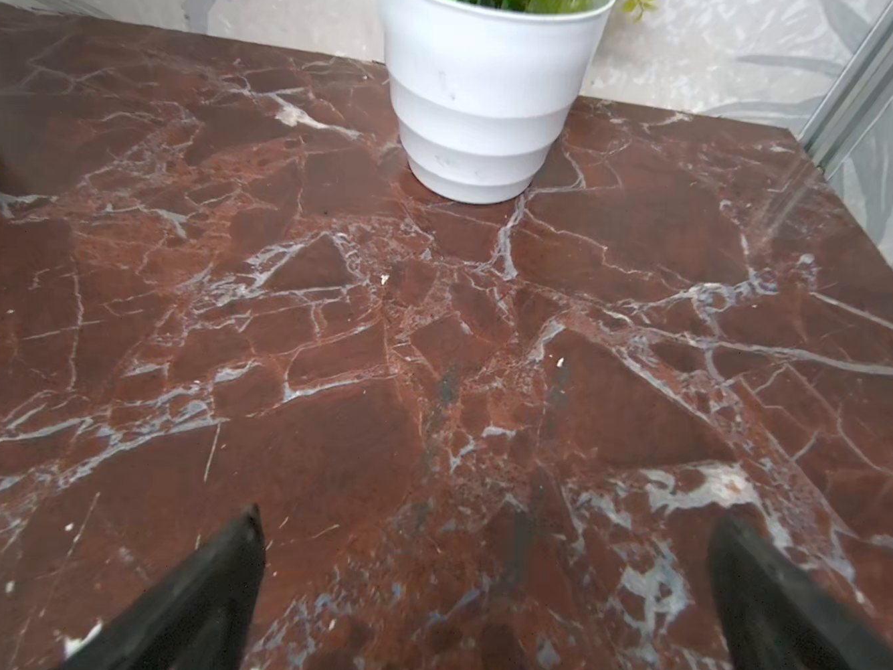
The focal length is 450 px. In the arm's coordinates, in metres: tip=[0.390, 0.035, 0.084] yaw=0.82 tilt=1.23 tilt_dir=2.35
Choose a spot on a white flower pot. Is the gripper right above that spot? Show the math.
White flower pot: at (485, 68)
Going straight down, the gripper lands at: (443, 616)
Error right in the picture: about 0.004 m
Error up in the picture: about 0.188 m
Picture right, in the arm's axes = (cos(yaw), sin(yaw)) = (cos(0.82), sin(0.82)) = (0.682, 0.731)
Picture up, in the arm's axes = (-sin(yaw), cos(yaw)) = (-0.731, 0.682)
Move = error right * picture right + error up * picture up = 0.004 * (0.682, 0.731) + 0.188 * (-0.731, 0.682) = (-0.135, 0.131) m
New position = tip + move = (0.390, 0.035) + (-0.135, 0.131) = (0.255, 0.166) m
Length of the move = sqrt((-0.135)^2 + 0.131^2) = 0.188 m
Lined up (within 0.02 m)? 0.188 >= 0.02, so no
